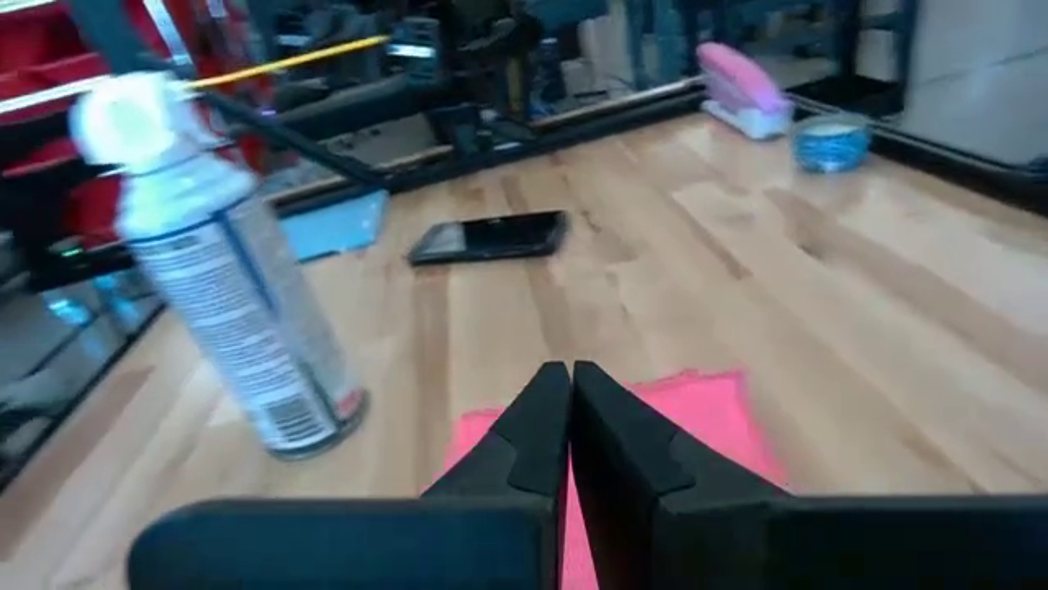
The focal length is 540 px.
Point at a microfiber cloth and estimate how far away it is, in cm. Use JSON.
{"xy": [700, 400], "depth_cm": 28.9}
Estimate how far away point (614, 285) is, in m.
0.41
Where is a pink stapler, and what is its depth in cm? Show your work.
Pixel: (747, 104)
Endpoints: (724, 120), (756, 65)
Size in the image = √((756 − 724)² + (120 − 65)²) = 64 px
Physical size ≈ 7.2 cm
Distance from the camera = focal length × physical size / size in the image = 540 × 7.2 / 64 = 60.8 cm
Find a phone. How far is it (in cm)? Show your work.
Pixel: (514, 236)
Endpoints: (412, 248), (565, 231)
Size in the image = √((565 − 412)² + (248 − 231)²) = 154 px
Physical size ≈ 15.6 cm
Distance from the camera = focal length × physical size / size in the image = 540 × 15.6 / 154 = 54.7 cm
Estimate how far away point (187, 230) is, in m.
0.24
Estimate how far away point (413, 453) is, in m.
0.31
